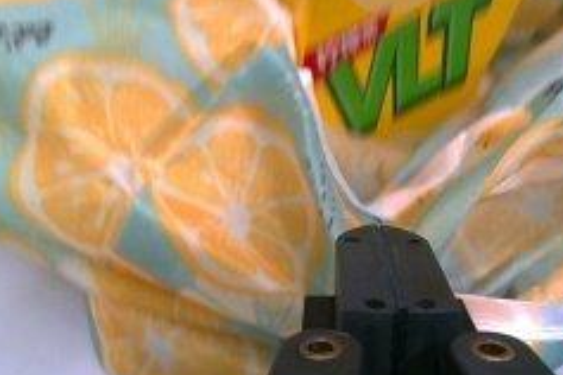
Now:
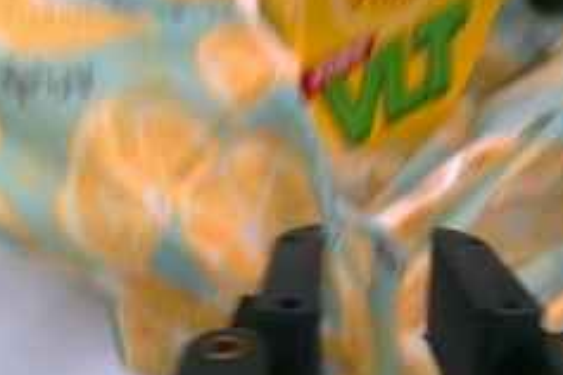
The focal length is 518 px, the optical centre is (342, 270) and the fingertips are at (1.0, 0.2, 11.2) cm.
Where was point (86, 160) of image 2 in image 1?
[46, 127]
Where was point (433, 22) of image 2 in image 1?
[451, 3]
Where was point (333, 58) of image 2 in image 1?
[339, 40]
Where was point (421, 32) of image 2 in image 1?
[437, 14]
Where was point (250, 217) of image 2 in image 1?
[233, 201]
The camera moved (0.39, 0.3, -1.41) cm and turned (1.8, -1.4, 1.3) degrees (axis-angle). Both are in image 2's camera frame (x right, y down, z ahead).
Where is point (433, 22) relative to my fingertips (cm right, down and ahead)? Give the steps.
Same point in image 1: (451, 3)
Lens distortion: small
Corrected for the turn = (451, 3) rotated by (-1.8, 1.4, -1.3) degrees = (457, 19)
Parallax in x = 457 − 433 = 24 px
Pixels from centre = 457 − 342 = 115 px
Depth = (focal length × move right − pixels from centre × move ahead) ÷ parallax = (518 × 0.39 − 115 × (-1.41)) ÷ 24 = (202.02 − (-162.15)) ÷ 24 = 364.17 ÷ 24 = 15.2 cm
Right of the camera = (x − centre x) × depth ÷ focal length = (433 − 342) × 15.2 ÷ 518 = 2.7 cm
Down from the camera = (y − centre y) × depth ÷ focal length = (22 − 270) × 15.2 ÷ 518 = -7.3 cm
From the fingertips = (right, down, depth) − fingertips = (2.7, -7.3, 15.2) − (1.0, 0.2, 11.2) = (1.7, -7.5, 4.0) cm
Between the fingers? no
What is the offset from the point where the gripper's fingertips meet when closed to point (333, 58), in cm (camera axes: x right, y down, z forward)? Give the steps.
Same point in image 1: (339, 40)
Lens distortion: small
Corrected for the turn = (339, 40) rotated by (-1.8, 1.4, -1.3) degrees = (347, 59)
Parallax in x = 347 − 333 = 14 px
Pixels from centre = 347 − 342 = 5 px
Depth = (focal length × move right − pixels from centre × move ahead) ÷ parallax = (518 × 0.39 − 5 × (-1.41)) ÷ 14 = (202.02 − (-7.05)) ÷ 14 = 209.07 ÷ 14 = 14.9 cm
Right of the camera = (x − centre x) × depth ÷ focal length = (333 − 342) × 14.9 ÷ 518 = -0.3 cm
Down from the camera = (y − centre y) × depth ÷ focal length = (58 − 270) × 14.9 ÷ 518 = -6.1 cm
From the fingertips = (right, down, depth) − fingertips = (-0.3, -6.1, 14.9) − (1.0, 0.2, 11.2) = (-1.3, -6.3, 3.7) cm
Between the fingers? no
